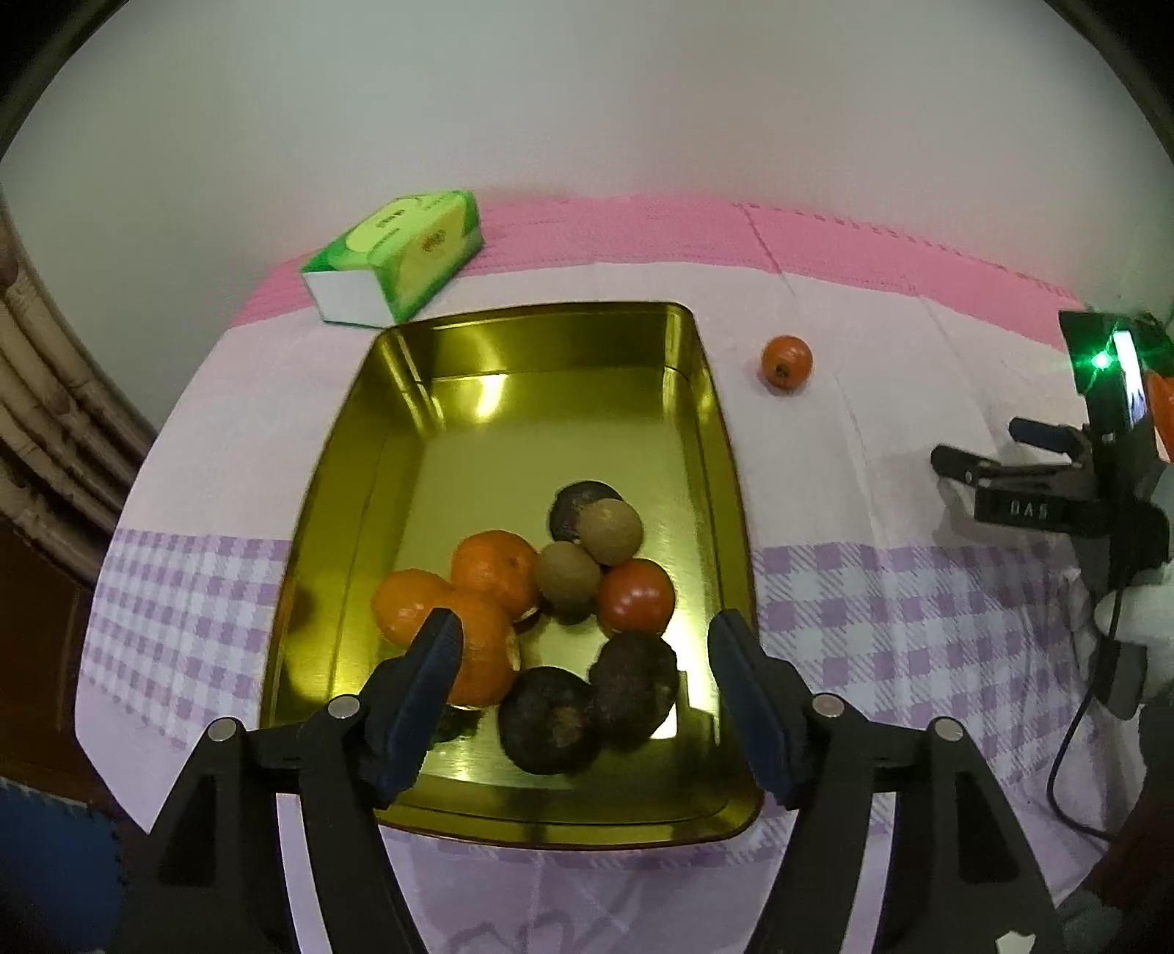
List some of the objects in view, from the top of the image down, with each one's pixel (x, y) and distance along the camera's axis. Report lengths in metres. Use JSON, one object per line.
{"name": "green tissue pack", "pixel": [382, 270], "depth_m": 0.264}
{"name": "red tomato", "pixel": [786, 361], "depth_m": 0.228}
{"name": "gold metal tray", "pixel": [450, 429], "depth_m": 0.243}
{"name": "red tomato", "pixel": [636, 595], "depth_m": 0.162}

